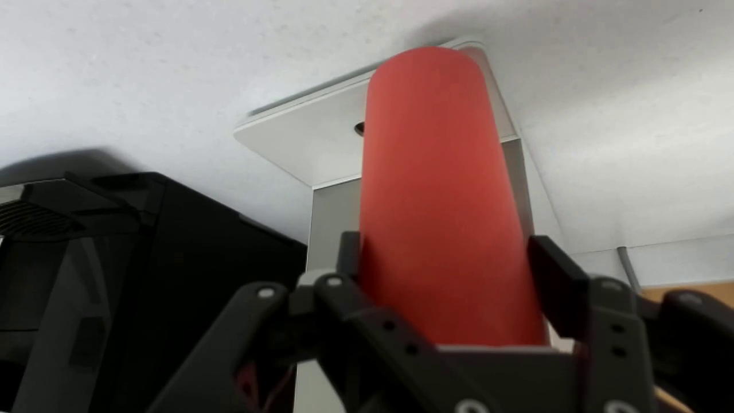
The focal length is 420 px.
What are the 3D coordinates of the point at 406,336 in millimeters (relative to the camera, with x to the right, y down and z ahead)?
(8, 28, 91)

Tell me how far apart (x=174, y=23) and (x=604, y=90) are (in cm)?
26.6

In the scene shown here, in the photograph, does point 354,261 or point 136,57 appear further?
point 136,57

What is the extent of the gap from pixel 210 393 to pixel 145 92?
268 millimetres

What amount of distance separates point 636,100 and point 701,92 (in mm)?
38

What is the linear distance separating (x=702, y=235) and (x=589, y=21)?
1.359ft

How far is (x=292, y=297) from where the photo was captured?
0.12 metres

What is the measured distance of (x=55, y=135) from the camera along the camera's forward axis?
34.2cm

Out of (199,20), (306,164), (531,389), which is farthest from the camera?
(306,164)

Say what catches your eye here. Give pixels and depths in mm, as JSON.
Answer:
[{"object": "cup", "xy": [441, 189], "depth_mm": 154}]

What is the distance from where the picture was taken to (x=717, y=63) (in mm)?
250

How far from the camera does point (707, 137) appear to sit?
319 mm

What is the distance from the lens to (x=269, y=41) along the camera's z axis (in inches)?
9.62

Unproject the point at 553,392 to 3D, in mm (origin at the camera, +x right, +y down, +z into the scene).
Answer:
(37, 37, 84)

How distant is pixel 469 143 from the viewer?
16.7 centimetres

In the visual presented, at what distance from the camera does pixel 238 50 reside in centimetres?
25.1

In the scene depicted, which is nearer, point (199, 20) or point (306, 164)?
point (199, 20)

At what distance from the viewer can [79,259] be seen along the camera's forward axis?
1.195 ft
